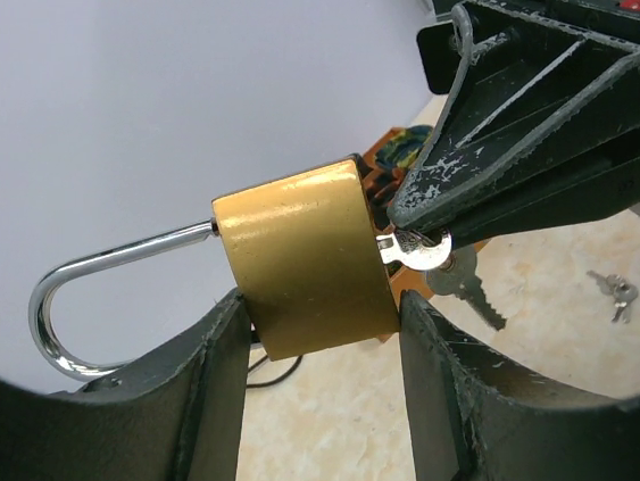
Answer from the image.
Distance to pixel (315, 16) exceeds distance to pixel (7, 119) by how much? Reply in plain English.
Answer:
Depth difference is 18.3 cm.
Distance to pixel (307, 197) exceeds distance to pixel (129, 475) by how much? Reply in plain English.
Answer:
Depth difference is 6.7 cm.
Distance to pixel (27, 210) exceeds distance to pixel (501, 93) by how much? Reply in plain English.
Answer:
Depth difference is 43.2 cm.
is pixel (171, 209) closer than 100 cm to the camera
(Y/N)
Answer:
Y.
